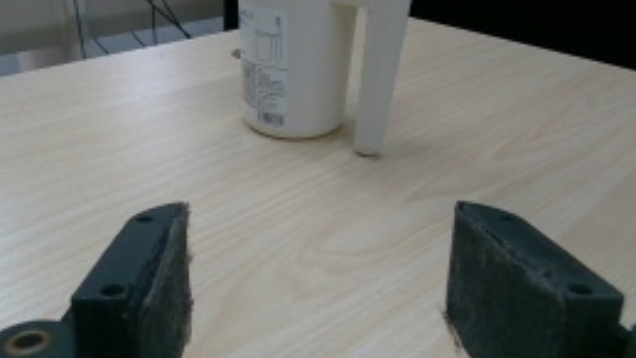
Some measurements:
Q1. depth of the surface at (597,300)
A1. ~0.071m.

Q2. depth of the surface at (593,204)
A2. ~0.306m.

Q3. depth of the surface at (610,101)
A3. ~0.450m.

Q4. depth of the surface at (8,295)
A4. ~0.208m.

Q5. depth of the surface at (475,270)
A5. ~0.096m.

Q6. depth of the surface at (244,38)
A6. ~0.330m.

